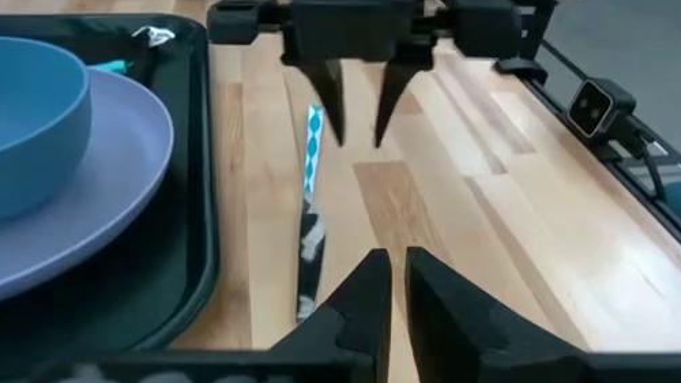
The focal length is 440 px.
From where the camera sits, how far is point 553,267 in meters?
0.300

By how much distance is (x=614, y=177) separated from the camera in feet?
1.254

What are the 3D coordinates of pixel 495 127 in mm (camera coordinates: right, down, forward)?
(154, -64, 433)

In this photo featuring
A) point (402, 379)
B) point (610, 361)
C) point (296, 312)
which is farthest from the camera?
point (296, 312)

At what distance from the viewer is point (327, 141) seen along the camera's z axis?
0.396m

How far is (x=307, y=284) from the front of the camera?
0.910 ft

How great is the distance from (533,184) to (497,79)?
19.3cm

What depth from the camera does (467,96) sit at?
0.478 m

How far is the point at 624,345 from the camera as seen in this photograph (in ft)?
0.842

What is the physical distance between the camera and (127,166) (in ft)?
1.088

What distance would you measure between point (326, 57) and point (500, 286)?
0.183 m

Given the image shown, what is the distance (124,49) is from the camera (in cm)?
48.0

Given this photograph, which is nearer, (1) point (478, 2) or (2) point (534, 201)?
(1) point (478, 2)

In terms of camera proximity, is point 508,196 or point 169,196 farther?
point 508,196

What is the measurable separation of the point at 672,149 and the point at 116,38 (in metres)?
2.488

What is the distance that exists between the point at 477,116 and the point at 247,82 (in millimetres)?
241

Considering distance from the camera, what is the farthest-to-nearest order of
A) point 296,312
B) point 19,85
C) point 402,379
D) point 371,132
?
point 371,132
point 19,85
point 296,312
point 402,379

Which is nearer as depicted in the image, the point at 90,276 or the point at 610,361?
the point at 610,361

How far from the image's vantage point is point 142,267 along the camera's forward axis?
27.7cm

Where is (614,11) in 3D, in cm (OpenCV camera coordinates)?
(236.9, -155.2, 366.4)

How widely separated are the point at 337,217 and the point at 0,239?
8.29 inches

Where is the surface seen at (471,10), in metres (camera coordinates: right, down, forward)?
(0.073, -0.101, 0.241)

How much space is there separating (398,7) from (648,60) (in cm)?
354.9
